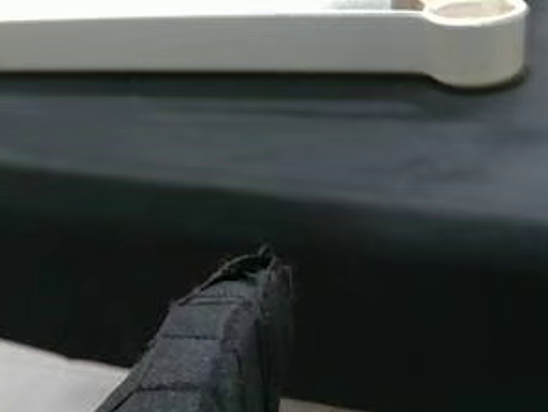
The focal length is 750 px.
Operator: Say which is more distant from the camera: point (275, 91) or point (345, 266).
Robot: point (275, 91)
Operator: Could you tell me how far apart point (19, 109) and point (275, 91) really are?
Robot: approximately 0.157 metres
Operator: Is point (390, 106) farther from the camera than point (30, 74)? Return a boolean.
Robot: false
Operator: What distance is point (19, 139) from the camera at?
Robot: approximately 0.434 metres
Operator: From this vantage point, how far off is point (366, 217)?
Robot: approximately 0.306 metres
